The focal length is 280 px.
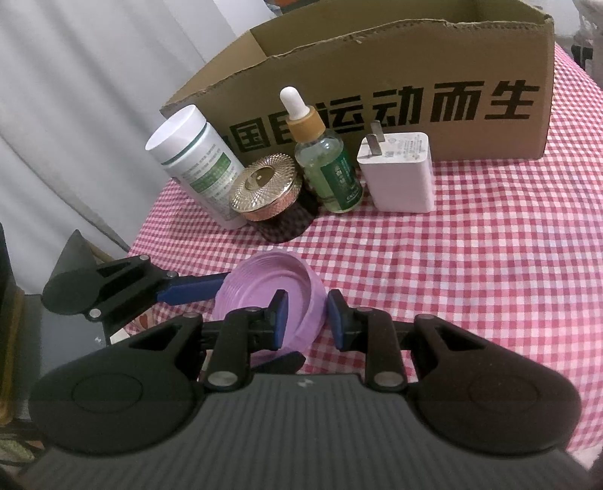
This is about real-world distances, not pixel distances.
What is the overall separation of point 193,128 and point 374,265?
0.157 meters

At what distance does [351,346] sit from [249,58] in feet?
1.216

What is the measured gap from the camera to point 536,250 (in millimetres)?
125

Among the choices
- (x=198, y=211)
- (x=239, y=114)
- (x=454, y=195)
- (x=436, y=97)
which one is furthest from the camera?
(x=198, y=211)

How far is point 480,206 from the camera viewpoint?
0.159 m

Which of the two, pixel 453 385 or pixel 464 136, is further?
pixel 464 136

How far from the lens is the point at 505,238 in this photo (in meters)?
0.140

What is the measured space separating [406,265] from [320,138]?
94 millimetres

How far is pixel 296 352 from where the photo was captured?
0.415 ft

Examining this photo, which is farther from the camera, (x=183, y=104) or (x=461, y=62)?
(x=183, y=104)

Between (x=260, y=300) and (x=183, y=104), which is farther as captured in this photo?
(x=183, y=104)

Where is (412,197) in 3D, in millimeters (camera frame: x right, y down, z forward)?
(68, -24, 170)

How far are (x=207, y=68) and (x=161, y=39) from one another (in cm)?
126.8

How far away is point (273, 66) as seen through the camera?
15.9 centimetres

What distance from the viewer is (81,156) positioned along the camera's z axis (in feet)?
2.821

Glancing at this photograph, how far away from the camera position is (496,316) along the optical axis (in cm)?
11.9

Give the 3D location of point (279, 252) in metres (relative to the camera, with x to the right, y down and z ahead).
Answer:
(-0.015, 0.010, 0.165)

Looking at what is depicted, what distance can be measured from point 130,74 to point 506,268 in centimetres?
145.7

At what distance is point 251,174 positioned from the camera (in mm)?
208

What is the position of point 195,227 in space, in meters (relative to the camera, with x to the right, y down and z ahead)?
(-0.116, -0.007, 0.281)

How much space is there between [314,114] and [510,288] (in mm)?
150

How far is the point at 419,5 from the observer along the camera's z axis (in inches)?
9.04

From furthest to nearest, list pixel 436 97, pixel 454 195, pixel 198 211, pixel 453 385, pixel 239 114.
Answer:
pixel 198 211, pixel 239 114, pixel 454 195, pixel 436 97, pixel 453 385
